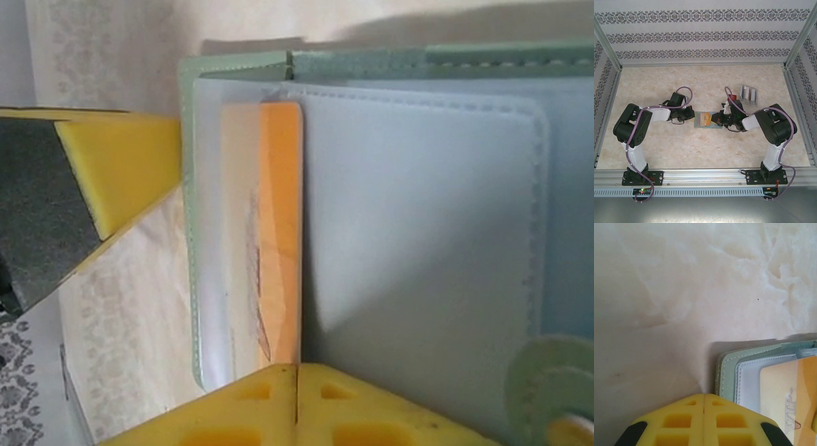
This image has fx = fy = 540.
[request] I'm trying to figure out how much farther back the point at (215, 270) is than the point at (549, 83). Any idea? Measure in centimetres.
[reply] 8.2 centimeters.
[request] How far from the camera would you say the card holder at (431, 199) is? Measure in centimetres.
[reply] 7.3 centimeters.
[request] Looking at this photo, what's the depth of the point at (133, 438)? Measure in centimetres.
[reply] 6.8 centimeters.
